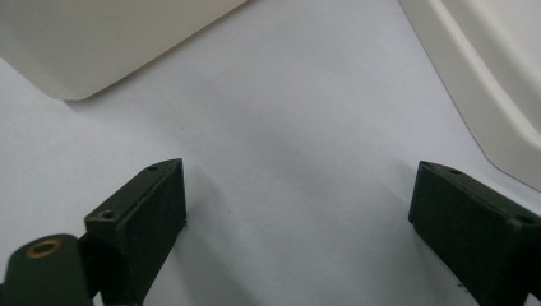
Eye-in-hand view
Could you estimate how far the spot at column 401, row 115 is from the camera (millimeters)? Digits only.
125
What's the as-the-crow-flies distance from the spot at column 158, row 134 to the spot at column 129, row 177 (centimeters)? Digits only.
2.2
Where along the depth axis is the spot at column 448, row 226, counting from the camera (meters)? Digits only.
0.072
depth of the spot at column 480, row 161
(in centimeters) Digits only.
11.5
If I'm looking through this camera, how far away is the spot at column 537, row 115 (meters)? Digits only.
0.098
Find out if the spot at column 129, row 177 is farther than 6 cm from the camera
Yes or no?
Yes.
